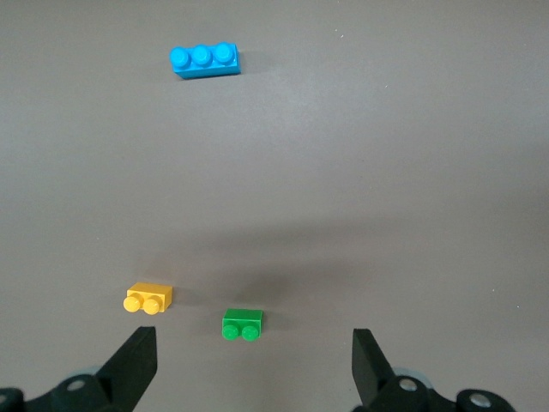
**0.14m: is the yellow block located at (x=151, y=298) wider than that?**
no

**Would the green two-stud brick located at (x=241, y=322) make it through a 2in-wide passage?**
no

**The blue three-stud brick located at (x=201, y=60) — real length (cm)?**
approx. 9.3cm

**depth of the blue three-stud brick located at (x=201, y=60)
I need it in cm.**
approx. 46.6cm

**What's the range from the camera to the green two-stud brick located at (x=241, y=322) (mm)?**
approx. 539mm

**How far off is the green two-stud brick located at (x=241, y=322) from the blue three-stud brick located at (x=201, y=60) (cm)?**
approx. 40.2cm

